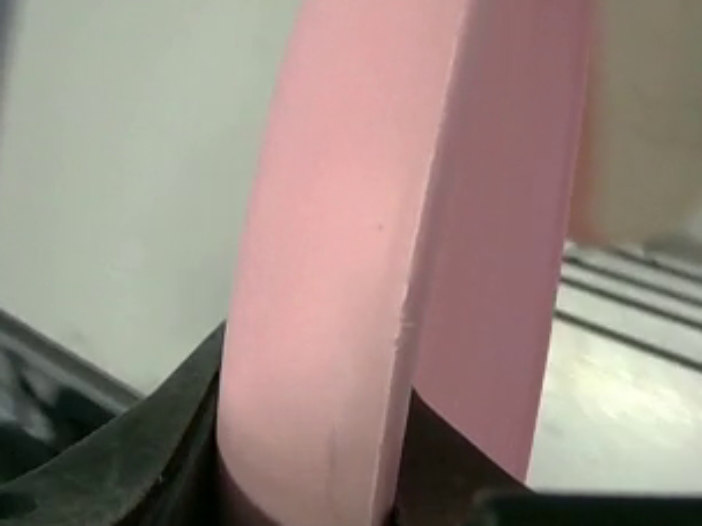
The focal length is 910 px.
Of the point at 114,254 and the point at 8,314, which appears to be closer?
the point at 114,254

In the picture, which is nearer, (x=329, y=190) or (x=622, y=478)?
(x=329, y=190)

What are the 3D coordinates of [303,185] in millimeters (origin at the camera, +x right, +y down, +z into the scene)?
(-4, -7, 85)

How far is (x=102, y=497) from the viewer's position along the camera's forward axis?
7.7 centimetres

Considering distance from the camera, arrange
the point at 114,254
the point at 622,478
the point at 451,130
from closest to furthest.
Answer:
1. the point at 451,130
2. the point at 622,478
3. the point at 114,254

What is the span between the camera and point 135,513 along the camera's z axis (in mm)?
73

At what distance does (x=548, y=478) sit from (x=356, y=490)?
451 mm

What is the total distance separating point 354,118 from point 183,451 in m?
0.037

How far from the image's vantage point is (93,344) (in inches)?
28.62

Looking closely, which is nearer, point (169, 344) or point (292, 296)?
point (292, 296)

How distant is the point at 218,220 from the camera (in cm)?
64.4

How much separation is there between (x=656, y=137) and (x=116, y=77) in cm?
46.2

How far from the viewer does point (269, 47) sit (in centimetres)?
61.1

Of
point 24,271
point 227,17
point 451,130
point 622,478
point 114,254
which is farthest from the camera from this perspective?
point 24,271

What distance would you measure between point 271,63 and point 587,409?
0.999 ft

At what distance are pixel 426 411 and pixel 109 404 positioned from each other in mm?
638

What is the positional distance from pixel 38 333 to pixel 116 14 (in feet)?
0.909

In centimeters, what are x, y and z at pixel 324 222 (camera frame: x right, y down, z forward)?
(-0.2, -0.4, 8.3)

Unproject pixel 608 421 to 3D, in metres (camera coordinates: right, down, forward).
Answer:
(0.136, 0.083, 0.486)

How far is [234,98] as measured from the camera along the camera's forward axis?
0.631 metres

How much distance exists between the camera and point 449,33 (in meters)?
0.080

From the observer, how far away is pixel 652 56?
0.356 metres

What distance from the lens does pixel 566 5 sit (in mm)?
204
